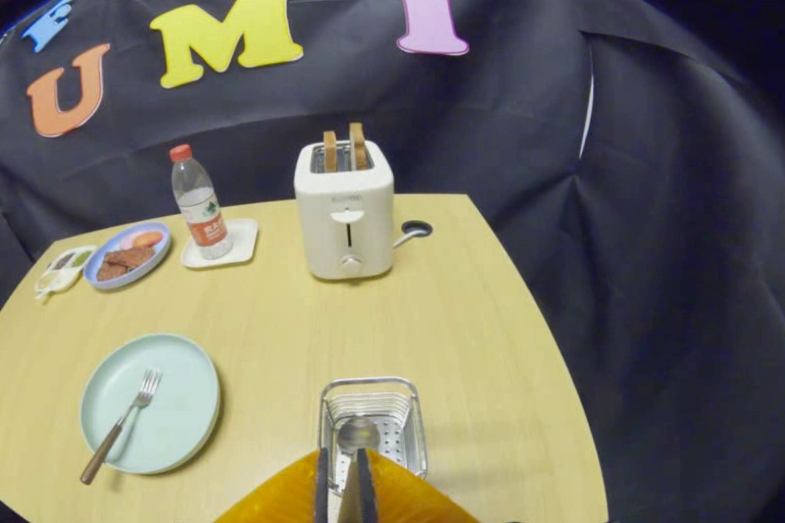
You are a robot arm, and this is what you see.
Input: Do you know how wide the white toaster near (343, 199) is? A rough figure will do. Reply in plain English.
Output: The span of the white toaster near (343, 199) from edge to edge is 11 cm.
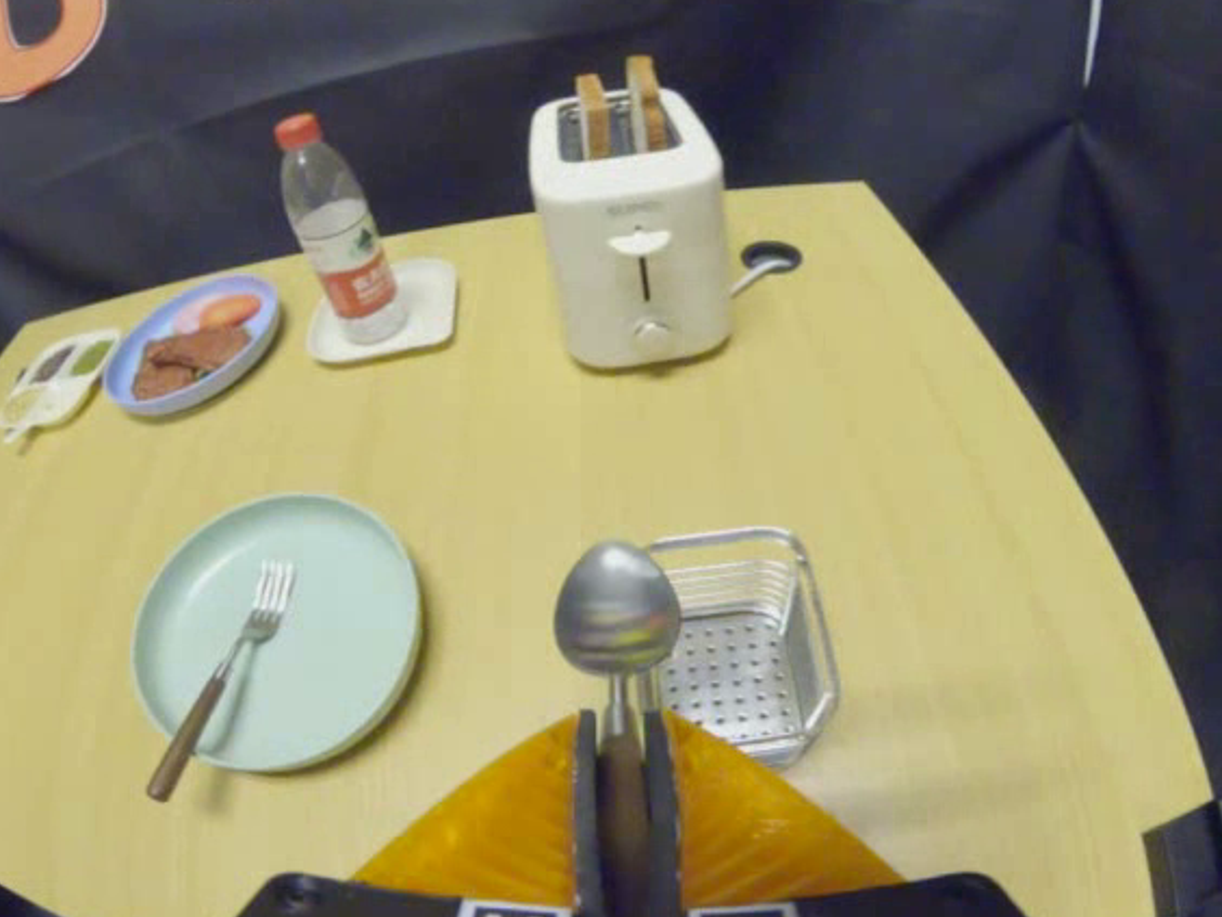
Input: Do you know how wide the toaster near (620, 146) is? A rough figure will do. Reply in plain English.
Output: The span of the toaster near (620, 146) from edge to edge is 12 cm.
